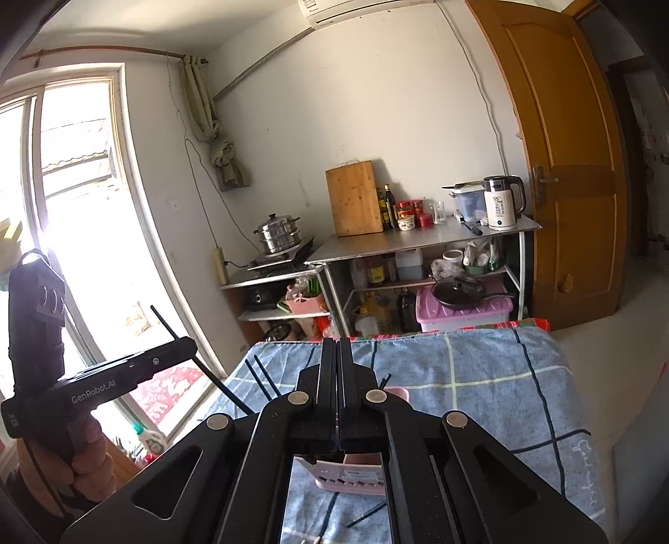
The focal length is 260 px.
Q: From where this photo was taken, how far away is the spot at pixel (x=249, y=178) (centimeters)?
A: 171.5 cm
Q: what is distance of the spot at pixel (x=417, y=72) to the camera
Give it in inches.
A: 43.2 in
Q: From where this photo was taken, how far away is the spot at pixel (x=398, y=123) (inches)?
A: 50.9 in
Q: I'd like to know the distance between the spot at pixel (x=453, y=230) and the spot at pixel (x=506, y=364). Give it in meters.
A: 0.926 m
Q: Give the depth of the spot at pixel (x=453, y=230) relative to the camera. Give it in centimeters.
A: 117.8 cm
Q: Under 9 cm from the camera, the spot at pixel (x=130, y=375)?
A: no
